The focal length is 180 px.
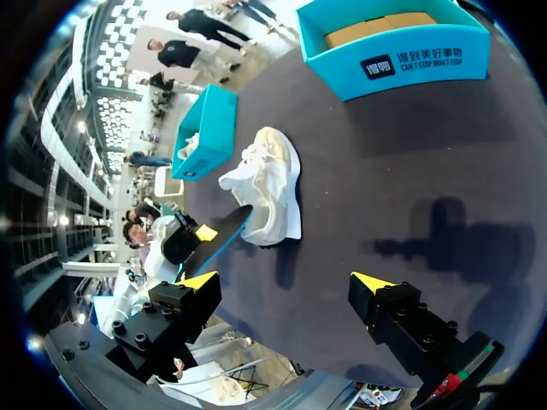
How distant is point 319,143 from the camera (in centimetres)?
36.8

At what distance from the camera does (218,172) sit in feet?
2.172

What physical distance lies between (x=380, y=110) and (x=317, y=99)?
6.42 inches

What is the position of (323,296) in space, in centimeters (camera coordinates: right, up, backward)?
(8.1, -18.4, -34.4)

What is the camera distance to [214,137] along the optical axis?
538 millimetres

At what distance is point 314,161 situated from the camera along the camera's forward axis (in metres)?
0.375

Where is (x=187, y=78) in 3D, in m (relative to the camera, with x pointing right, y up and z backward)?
(-3.532, 4.770, -4.467)

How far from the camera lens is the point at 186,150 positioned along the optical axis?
2.252 ft

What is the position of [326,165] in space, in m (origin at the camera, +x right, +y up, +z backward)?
(0.086, 0.092, -0.356)

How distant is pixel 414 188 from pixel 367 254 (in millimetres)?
143

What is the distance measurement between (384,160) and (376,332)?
0.947 feet

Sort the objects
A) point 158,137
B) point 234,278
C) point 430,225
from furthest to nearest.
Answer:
point 158,137 > point 234,278 > point 430,225

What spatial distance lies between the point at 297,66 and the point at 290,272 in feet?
1.923

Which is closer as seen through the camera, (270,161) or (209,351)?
(270,161)

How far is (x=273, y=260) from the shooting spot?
0.445 meters

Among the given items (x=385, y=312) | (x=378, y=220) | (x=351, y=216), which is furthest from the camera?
(x=351, y=216)

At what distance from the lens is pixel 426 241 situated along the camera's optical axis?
8.75 inches

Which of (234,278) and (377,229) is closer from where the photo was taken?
(377,229)

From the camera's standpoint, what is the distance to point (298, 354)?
37.2 cm

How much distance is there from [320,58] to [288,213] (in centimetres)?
30.5

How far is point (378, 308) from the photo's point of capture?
7.1cm

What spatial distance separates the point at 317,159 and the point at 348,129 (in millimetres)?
93

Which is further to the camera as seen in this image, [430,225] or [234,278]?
[234,278]
